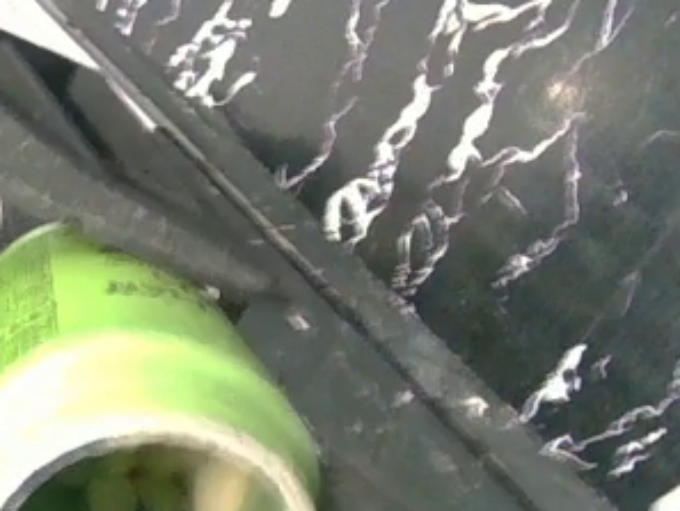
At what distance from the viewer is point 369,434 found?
50.7 cm

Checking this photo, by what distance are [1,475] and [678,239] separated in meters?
0.336

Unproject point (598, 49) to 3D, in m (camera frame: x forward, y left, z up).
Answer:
(0.419, -0.097, 0.079)

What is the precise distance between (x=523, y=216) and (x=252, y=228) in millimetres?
168

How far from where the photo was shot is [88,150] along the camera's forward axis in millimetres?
173

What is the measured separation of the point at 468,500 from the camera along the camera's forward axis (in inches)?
18.51

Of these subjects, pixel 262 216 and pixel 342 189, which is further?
pixel 262 216

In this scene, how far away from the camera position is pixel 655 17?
404 millimetres

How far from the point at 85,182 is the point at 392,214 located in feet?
1.102

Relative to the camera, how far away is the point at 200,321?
13.8 centimetres

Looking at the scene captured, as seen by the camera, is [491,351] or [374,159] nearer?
[491,351]

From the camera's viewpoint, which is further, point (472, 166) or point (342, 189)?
point (342, 189)

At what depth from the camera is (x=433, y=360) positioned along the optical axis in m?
0.479

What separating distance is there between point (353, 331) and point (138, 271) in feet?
1.184

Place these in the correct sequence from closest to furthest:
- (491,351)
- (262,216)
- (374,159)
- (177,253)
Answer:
(177,253)
(491,351)
(374,159)
(262,216)

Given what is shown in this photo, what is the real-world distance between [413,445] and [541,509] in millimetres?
70

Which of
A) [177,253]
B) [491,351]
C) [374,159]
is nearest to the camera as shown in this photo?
[177,253]

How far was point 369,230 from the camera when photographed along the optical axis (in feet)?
1.639

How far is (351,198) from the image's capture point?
0.508 meters

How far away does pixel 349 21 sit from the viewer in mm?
503

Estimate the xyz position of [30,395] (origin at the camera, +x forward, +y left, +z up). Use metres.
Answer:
(0.114, 0.037, -0.017)

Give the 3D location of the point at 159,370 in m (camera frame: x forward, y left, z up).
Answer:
(0.117, 0.022, -0.014)

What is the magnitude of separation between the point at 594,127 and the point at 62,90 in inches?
10.76
